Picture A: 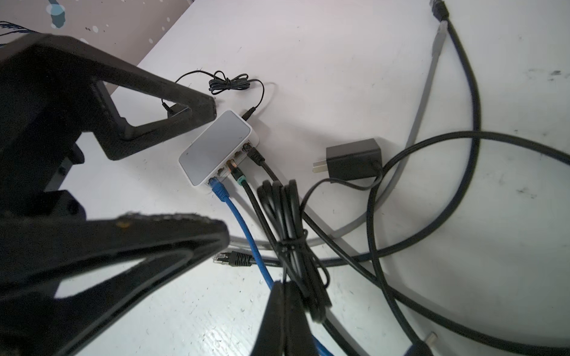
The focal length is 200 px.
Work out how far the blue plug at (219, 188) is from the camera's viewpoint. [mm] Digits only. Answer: 246
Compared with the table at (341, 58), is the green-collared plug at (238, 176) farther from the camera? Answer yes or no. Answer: no
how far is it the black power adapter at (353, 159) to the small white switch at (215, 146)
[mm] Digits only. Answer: 176
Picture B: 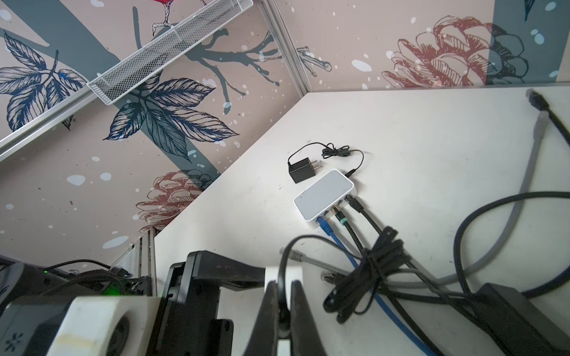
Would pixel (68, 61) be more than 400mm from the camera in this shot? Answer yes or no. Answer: yes
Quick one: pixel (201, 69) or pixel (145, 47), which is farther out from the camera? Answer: pixel (201, 69)
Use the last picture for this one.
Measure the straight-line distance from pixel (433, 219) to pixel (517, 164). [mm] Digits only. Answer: 125
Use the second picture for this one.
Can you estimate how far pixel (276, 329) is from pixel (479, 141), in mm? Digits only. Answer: 399
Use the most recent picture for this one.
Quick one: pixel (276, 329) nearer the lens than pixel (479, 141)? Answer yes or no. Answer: yes
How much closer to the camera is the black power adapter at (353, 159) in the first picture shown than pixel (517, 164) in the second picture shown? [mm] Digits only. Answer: 75
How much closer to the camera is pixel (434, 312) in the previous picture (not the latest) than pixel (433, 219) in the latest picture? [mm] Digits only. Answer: 121
